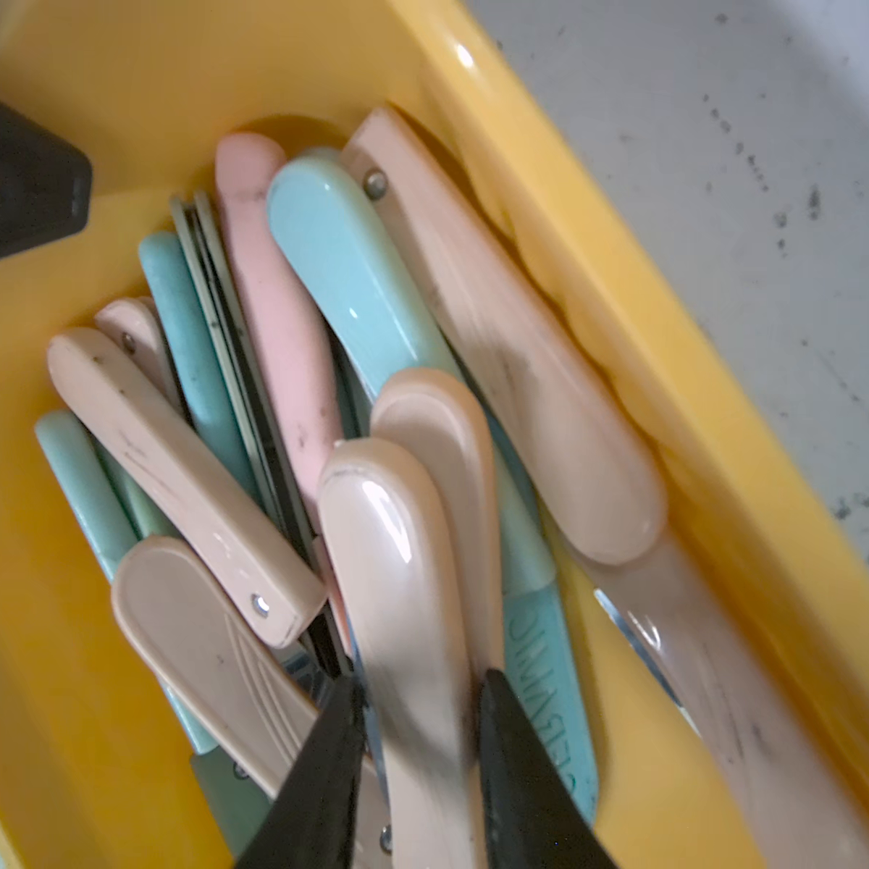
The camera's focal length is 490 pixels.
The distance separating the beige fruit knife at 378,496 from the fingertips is 4.3 cm.
